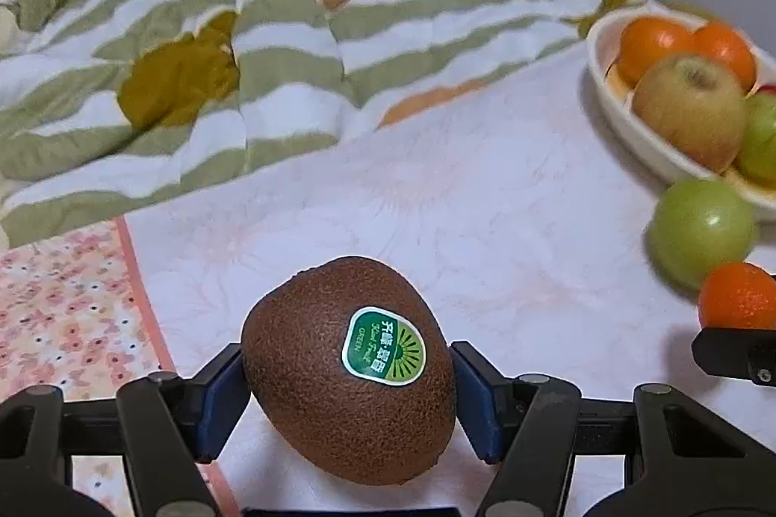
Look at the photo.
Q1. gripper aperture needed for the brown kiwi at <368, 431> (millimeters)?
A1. Probably around 48 mm.

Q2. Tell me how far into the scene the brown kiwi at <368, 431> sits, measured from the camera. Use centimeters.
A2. Roughly 12.3 cm.

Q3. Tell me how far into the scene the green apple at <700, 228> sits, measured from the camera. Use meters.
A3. I'd say 0.216 m.

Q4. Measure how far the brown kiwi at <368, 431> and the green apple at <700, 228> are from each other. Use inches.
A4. My estimate is 7.3 in.

